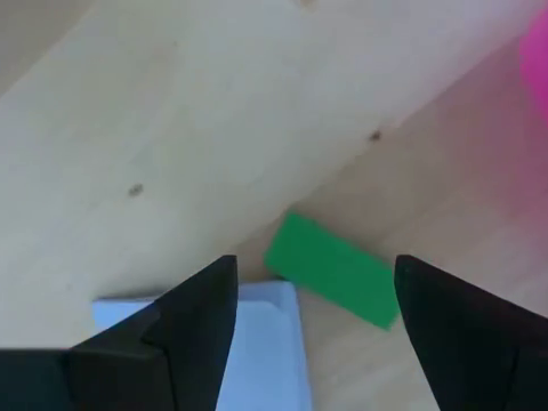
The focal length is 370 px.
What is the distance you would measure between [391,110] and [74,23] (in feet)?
0.359

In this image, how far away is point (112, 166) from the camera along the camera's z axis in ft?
0.432

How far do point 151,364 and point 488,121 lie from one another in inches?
4.58

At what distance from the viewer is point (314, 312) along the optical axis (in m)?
0.131

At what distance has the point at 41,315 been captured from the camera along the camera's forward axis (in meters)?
0.144

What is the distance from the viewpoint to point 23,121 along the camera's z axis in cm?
13.3

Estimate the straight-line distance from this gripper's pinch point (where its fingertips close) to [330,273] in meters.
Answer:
0.016

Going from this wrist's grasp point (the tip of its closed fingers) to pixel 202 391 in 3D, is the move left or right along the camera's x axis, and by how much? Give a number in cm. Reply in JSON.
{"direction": "left", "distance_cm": 2.8}

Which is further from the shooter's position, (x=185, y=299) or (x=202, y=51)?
(x=202, y=51)

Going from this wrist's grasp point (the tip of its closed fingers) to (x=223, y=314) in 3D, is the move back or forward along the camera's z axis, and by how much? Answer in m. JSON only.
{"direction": "back", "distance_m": 0.019}

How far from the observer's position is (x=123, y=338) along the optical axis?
6.1 cm

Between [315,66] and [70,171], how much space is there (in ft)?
0.307

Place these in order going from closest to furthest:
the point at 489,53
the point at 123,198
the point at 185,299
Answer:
the point at 185,299
the point at 489,53
the point at 123,198

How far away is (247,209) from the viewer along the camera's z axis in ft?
0.420

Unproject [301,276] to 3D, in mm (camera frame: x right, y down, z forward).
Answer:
(10, 24, 125)

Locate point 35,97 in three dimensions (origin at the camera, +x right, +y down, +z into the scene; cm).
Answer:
(-8.3, -3.8, 13.1)

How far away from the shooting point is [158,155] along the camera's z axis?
129 millimetres

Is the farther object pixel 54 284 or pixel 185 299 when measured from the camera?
pixel 54 284

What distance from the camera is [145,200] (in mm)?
132

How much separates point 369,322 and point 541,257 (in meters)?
0.061

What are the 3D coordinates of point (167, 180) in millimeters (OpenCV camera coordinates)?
(-37, -9, 130)

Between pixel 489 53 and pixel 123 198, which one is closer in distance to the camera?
pixel 489 53

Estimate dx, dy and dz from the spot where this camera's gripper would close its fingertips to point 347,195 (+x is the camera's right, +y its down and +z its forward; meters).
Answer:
(0.011, -0.023, 0.014)

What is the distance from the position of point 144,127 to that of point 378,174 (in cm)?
8.1

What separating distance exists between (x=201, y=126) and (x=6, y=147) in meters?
0.073

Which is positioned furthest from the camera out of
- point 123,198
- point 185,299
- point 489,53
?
point 123,198

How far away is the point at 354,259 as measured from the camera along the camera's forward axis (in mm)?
122
